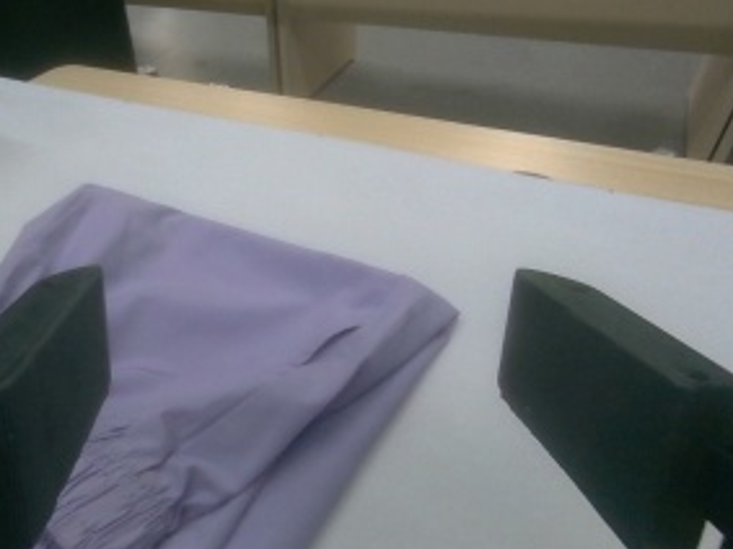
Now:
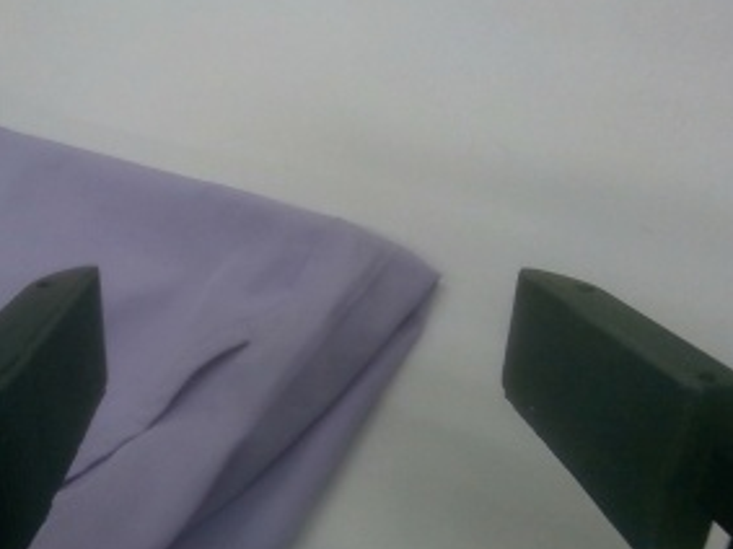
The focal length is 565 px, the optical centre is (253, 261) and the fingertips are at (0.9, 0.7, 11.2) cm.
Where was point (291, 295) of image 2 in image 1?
[377, 309]
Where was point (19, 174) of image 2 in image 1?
[199, 237]
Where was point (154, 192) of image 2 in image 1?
[290, 254]
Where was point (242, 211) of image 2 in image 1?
[347, 267]
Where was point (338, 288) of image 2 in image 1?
[406, 305]
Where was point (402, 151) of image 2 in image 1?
[434, 253]
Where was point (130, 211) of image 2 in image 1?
[274, 263]
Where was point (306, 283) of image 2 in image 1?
[388, 302]
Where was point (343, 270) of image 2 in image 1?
[408, 298]
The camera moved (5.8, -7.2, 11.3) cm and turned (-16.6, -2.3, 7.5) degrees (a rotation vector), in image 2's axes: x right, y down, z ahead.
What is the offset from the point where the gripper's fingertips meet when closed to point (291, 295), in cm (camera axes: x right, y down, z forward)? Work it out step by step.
In image 1: (377, 309)
Lens distortion: small
Corrected for the turn = (377, 309) rotated by (16.6, 2.3, -7.5) degrees = (399, 125)
Shift in y = 125 - 295 = -170 px
Pixels from centre = 125 - 261 = -136 px
Depth = (focal length · move down - pixels from centre · move ahead) / shift = (565 · (-7.2) - (-136) · 11.3) / (-170) = (-4068 - (-1536.8)) / (-170) = -2531.2 / (-170) = 14.9 cm
Right of the camera = (x - centre x) · depth / focal length = (291 - 253) · 14.9 / 565 = 1.0 cm
Down from the camera = (y - centre y) · depth / focal length = (295 - 261) · 14.9 / 565 = 0.9 cm
Offset = (right, down, depth) - fingertips = (1.0, 0.9, 14.9) - (0.9, 0.7, 11.2) = (0.1, 0.2, 3.7) cm
Between the fingers? no
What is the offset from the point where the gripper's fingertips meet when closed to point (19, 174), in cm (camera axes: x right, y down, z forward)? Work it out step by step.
In image 1: (199, 237)
Lens distortion: small
Corrected for the turn = (199, 237) rotated by (16.6, 2.3, -7.5) degrees = (206, 73)
Shift in x = 206 - 19 = 187 px
Pixels from centre = 206 - 253 = -47 px
Depth = (focal length · move right - pixels from centre · move ahead) / shift = (565 · 5.8 - (-47) · 11.3) / 187 = (3277 - (-531.1)) / 187 = 3808.1 / 187 = 20.4 cm
Right of the camera = (x - centre x) · depth / focal length = (19 - 253) · 20.4 / 565 = -8.4 cm
Down from the camera = (y - centre y) · depth / focal length = (174 - 261) · 20.4 / 565 = -3.1 cm
Offset = (right, down, depth) - fingertips = (-8.4, -3.1, 20.4) - (0.9, 0.7, 11.2) = (-9.3, -3.8, 9.2) cm
Between the fingers? no
